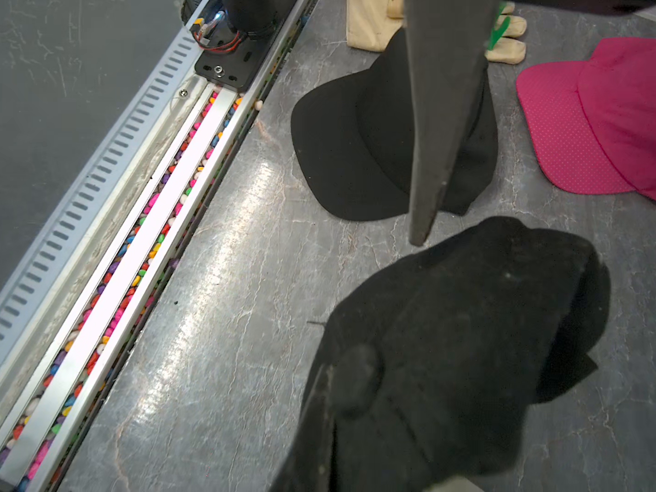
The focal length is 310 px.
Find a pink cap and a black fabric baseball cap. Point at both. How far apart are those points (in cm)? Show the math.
Pink cap: at (618, 111), depth ≈ 35.5 cm
Black fabric baseball cap: at (353, 117), depth ≈ 38.0 cm
Offset across the image ≈ 30.2 cm
Depth offset = 38.0 − 35.5 = 2.5 cm
Total distance = √(offset across the image² + depth offset²) = √(30.2² + 2.5²) = 30.3 cm
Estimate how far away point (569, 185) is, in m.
0.367
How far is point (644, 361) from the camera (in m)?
0.317
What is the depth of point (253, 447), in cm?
28.1
